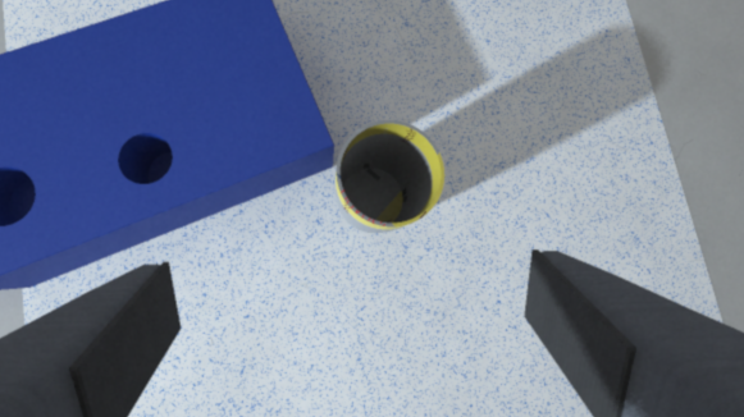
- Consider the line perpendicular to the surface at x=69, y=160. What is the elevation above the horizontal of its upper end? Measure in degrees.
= 90
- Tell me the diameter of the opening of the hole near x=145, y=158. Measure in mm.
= 22
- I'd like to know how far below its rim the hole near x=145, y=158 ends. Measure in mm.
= 30
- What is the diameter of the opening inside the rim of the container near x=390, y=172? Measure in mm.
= 37
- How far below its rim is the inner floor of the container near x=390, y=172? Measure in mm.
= 63
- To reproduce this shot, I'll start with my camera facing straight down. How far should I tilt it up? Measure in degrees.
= 10
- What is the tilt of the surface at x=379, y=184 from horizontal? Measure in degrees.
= 0
